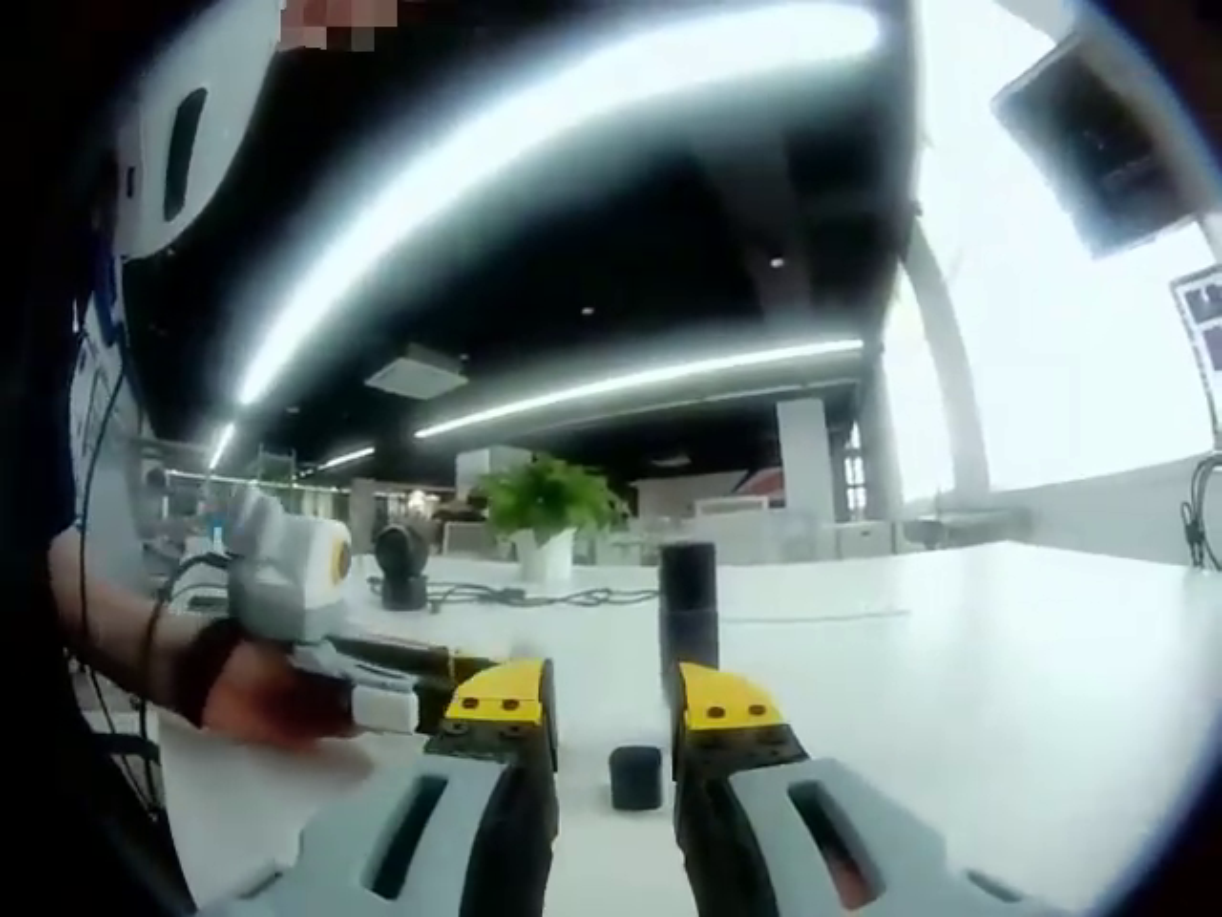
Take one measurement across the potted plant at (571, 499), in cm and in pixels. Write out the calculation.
Actual span ~ 28.1 cm
Opposite edges: (508, 538), (606, 479)
Span in pixels = sqrt((606 - 508)**2 + (538 - 479)**2) = 114 px
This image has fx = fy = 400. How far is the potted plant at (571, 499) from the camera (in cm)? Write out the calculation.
Depth = focal length * actual span / span in pixels = 400 * 28.1 / 114 = 98.6 cm
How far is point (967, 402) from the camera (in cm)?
155.1
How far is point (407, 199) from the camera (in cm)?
153.1
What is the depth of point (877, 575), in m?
0.650
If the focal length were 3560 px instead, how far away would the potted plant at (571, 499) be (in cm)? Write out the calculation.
Depth = focal length * actual span / span in pixels = 3560 * 28.1 / 114 = 877.5 cm
